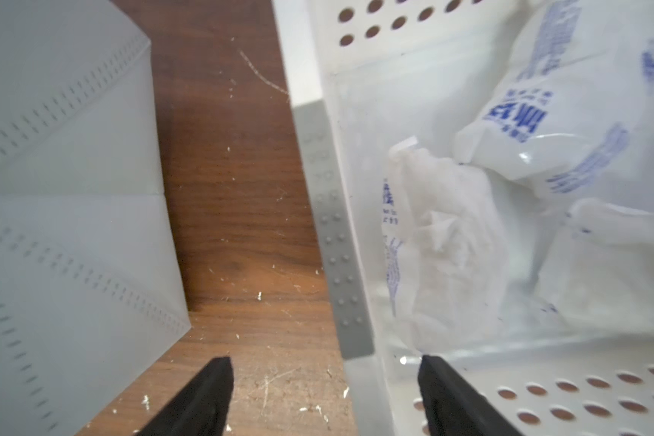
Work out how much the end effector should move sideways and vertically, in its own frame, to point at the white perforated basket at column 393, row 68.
4.8 cm right, 10.1 cm up
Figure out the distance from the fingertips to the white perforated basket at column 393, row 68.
17.3 cm
